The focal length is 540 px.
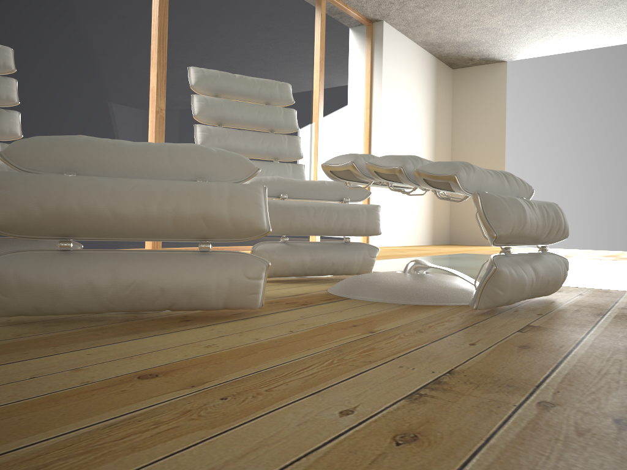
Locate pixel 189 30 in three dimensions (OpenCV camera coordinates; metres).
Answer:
(-0.87, -1.32, 3.79)

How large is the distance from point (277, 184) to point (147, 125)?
5.92 ft

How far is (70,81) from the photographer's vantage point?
10.1ft

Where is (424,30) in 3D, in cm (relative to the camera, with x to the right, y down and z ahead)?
(125, -213, 613)

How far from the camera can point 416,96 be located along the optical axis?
6602 millimetres

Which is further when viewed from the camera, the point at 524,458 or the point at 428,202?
the point at 428,202

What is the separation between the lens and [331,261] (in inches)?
81.4

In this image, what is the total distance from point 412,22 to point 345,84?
115 cm

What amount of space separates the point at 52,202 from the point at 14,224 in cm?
8

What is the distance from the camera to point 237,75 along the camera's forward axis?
2.72 metres

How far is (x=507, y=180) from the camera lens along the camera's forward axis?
1.62 metres

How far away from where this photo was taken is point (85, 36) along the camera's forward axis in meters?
3.14

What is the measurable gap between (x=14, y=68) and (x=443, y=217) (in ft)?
19.4

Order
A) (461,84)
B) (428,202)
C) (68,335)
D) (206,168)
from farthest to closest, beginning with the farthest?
1. (461,84)
2. (428,202)
3. (206,168)
4. (68,335)

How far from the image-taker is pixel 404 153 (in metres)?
6.34

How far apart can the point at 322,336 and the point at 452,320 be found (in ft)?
1.22

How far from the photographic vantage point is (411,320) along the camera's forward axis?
1216mm

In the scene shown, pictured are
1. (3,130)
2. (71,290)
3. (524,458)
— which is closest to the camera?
(524,458)

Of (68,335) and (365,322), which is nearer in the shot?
(68,335)

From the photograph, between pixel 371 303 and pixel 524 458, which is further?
pixel 371 303

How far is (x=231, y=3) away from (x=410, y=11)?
2.25 m

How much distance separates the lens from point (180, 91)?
3.74 metres

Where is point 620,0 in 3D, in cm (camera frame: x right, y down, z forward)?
(295, -210, 521)
